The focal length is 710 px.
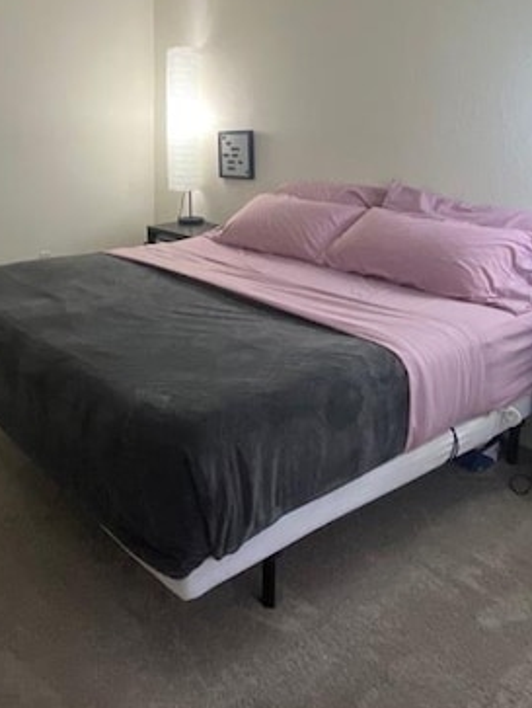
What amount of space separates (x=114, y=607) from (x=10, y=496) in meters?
0.73

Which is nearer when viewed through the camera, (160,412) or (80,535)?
(160,412)

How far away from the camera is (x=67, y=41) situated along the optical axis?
164 inches

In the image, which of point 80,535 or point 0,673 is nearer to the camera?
point 0,673

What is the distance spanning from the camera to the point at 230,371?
6.97 ft

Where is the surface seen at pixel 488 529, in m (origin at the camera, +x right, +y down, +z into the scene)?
(0.74, 0.58, 2.75)

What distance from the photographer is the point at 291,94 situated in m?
3.92

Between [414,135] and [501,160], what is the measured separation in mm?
455

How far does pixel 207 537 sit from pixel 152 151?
3662mm

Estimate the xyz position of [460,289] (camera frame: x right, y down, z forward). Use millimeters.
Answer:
(716, -268, 2838)

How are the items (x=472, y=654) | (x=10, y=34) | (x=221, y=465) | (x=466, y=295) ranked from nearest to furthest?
(x=221, y=465) → (x=472, y=654) → (x=466, y=295) → (x=10, y=34)

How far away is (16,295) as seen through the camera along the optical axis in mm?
2756

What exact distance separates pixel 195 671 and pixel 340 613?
0.48 metres

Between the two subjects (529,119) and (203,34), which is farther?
(203,34)

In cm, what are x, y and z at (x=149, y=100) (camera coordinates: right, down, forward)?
(-83, -180, 475)

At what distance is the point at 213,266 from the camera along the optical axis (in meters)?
3.35

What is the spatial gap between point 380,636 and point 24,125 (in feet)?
11.2

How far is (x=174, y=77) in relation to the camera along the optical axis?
425cm

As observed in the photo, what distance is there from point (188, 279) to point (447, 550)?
1.44 meters

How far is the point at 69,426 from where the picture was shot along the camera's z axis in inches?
82.1

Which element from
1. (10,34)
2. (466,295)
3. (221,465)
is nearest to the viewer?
(221,465)

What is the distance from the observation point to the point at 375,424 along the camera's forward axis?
221 cm

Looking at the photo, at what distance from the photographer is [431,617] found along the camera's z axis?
230 cm
